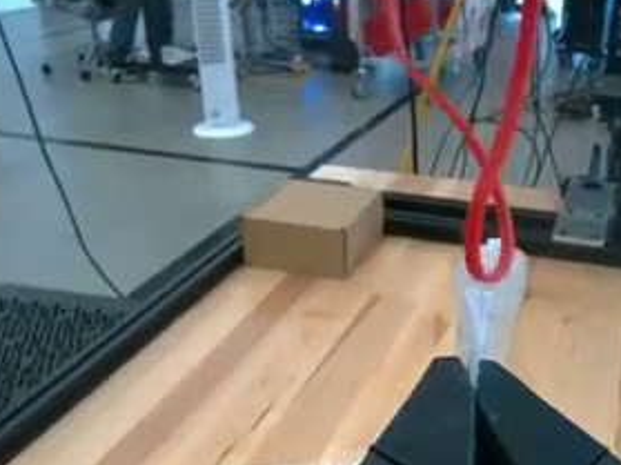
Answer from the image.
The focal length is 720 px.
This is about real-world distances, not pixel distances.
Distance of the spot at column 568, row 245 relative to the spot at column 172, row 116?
Between the spot at column 172, row 116 and the spot at column 568, row 245, the distance is 3.53 metres.
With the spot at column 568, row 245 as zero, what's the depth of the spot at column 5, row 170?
Relative to the camera, the spot at column 5, row 170 is deeper than the spot at column 568, row 245 by 2.65 metres.
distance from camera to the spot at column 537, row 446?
The estimated depth of the spot at column 537, row 446 from the camera is 0.07 metres.
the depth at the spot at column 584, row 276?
Judging by eye, the spot at column 584, row 276 is 0.65 metres from the camera.
